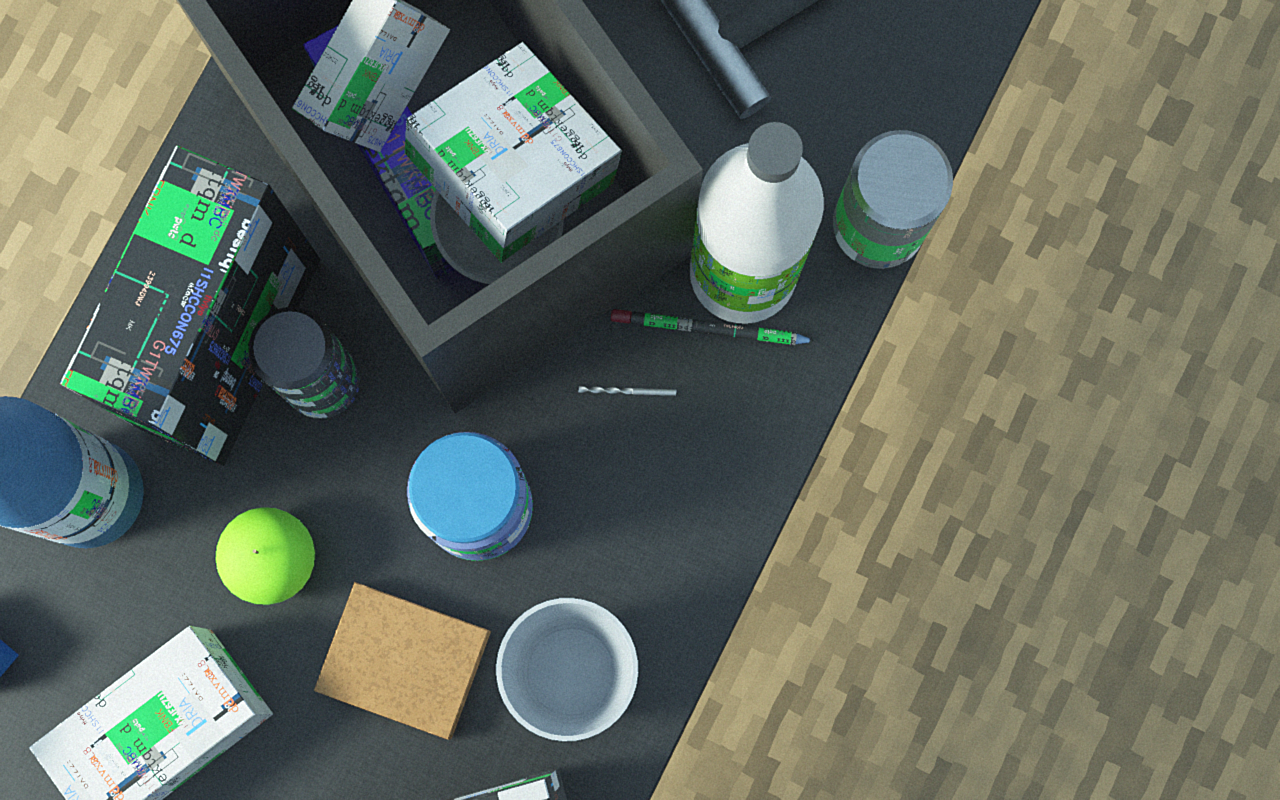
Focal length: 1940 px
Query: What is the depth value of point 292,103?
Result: 1.38 metres
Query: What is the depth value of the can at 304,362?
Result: 1.22 metres
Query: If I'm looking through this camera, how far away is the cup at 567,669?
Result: 1.32 metres
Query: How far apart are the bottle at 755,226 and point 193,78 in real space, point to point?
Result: 1.28 metres
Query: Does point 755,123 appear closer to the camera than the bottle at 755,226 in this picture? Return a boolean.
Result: false
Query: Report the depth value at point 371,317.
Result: 1.36 metres
